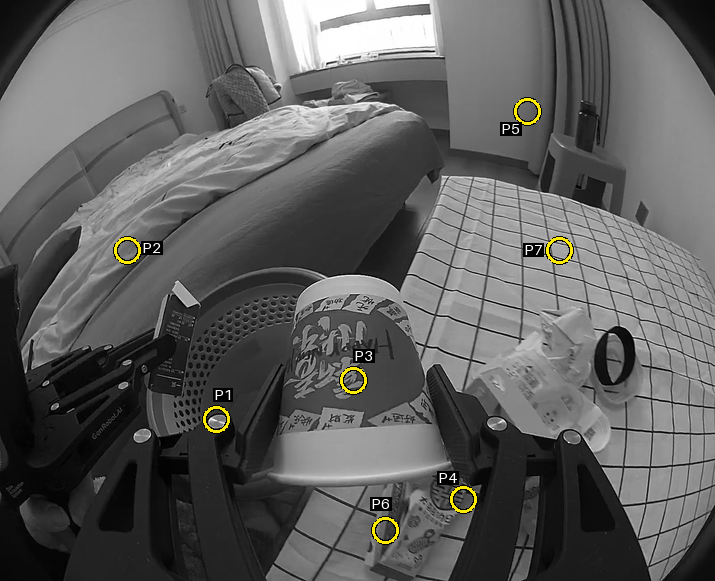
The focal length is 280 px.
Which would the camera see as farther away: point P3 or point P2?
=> Point P2 sits farther back.
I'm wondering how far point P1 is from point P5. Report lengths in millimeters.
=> Approximately 1980 millimeters.
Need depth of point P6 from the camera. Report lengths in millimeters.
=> Estimated at 137 millimeters.
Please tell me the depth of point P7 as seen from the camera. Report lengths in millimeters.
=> 312 millimeters or so.
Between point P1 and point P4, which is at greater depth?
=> The more distant is point P4.
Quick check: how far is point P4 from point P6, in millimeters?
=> I'd say 58 millimeters.
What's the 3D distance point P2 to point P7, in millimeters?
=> Around 720 millimeters.
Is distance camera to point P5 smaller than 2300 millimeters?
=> yes
